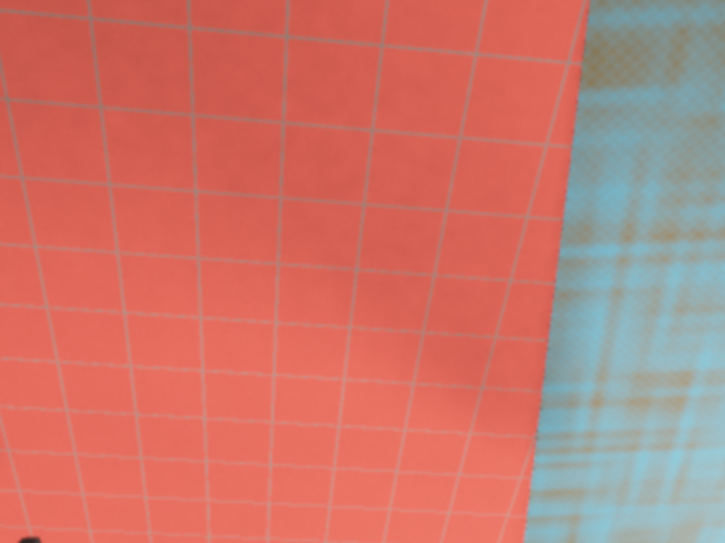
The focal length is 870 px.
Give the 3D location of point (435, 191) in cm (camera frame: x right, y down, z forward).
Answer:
(0.8, -0.9, 9.9)

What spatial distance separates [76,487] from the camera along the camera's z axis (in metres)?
0.132

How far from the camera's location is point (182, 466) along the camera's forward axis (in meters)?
0.129

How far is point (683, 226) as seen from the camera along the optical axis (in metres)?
0.102

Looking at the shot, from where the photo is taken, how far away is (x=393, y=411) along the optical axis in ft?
0.399

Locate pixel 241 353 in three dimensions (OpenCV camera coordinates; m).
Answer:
(-0.016, 0.011, 0.114)

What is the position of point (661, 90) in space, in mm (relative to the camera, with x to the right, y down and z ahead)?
(31, -19, 91)

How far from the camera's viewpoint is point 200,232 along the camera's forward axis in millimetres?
102

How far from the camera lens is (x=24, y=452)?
12.7 cm

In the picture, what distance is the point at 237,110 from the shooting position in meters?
0.093

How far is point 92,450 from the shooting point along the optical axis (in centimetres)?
12.6

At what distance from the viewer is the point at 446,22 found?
0.285 ft
